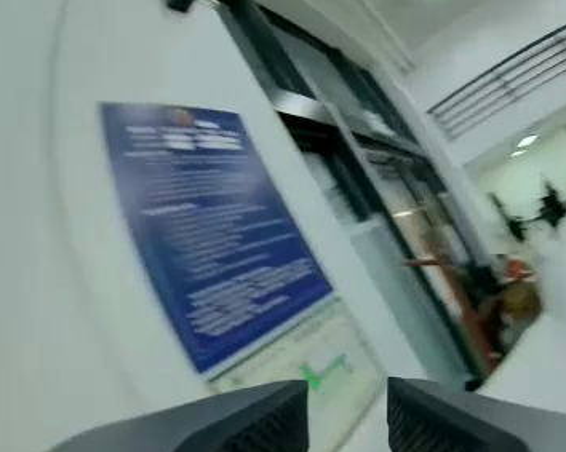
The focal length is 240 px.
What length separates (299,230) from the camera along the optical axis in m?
0.501

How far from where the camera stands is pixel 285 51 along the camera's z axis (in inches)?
74.26

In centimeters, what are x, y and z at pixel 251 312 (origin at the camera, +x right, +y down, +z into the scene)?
(-5.1, 12.9, 36.0)

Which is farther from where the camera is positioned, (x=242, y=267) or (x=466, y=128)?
(x=466, y=128)

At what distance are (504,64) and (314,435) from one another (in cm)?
572.2

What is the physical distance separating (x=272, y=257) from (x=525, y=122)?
5.184m

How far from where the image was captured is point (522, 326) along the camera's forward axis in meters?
1.909

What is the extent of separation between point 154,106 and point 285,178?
1.016 ft

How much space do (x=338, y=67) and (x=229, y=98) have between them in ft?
12.475

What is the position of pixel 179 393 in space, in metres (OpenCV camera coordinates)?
(-0.138, 0.197, 0.256)

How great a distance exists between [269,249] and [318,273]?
4.39 inches

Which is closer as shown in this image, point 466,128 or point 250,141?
point 250,141

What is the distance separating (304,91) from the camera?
5.835 ft

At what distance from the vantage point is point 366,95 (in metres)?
3.365

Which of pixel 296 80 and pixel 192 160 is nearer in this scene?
pixel 192 160

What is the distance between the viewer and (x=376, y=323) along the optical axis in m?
0.482

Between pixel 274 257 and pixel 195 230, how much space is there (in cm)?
13.8

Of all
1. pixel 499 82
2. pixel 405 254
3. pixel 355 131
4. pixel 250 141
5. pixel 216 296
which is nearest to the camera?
pixel 216 296

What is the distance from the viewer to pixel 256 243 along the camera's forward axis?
0.430 meters

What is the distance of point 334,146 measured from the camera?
166.8 centimetres

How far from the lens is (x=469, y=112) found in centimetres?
355.3

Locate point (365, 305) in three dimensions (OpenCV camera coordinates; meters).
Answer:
(0.179, 0.177, 0.493)

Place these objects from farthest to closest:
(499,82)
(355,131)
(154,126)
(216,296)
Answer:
(499,82)
(355,131)
(154,126)
(216,296)
